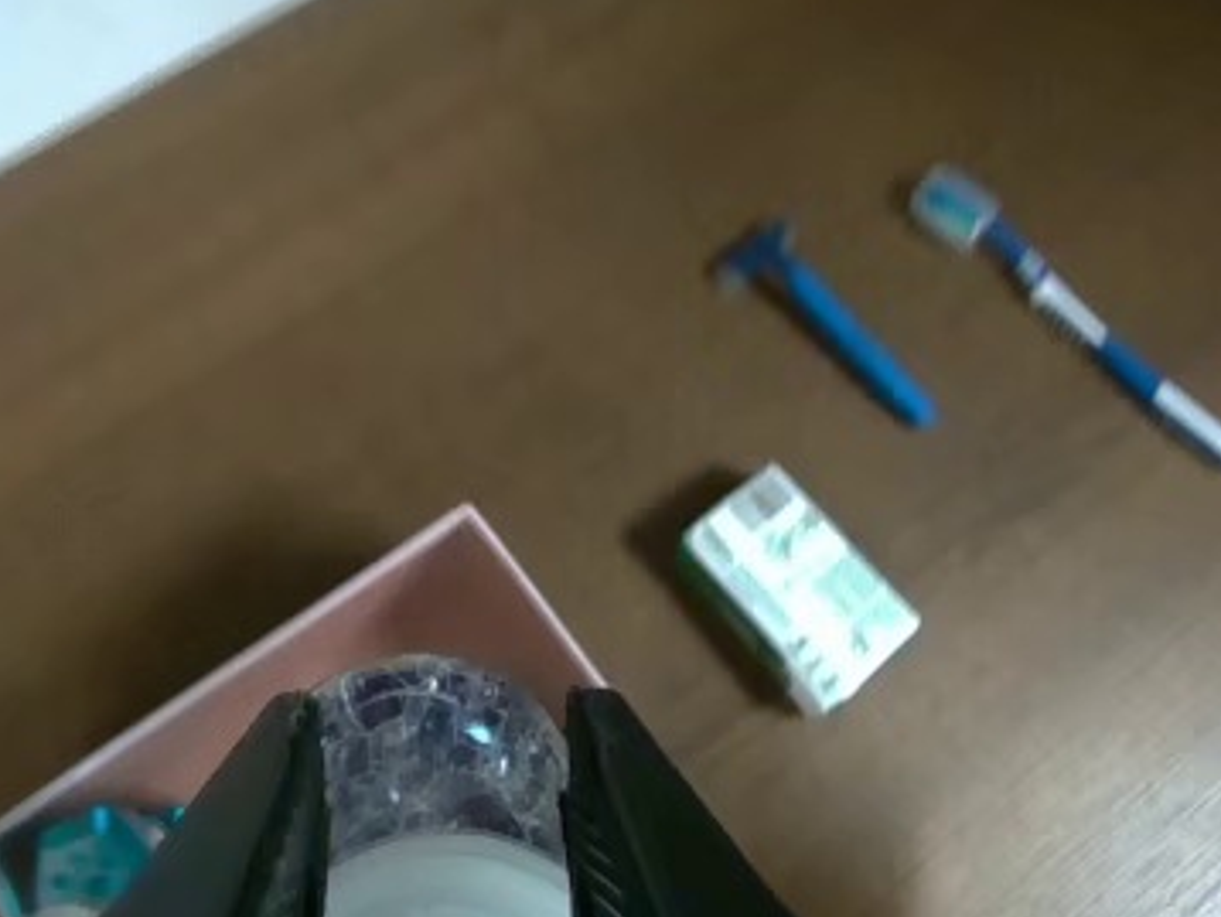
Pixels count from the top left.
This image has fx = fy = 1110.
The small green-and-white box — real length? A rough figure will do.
8 cm
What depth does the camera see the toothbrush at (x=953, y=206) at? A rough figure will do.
53 cm
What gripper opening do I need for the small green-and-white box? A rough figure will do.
6 cm
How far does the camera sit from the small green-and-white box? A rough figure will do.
44 cm
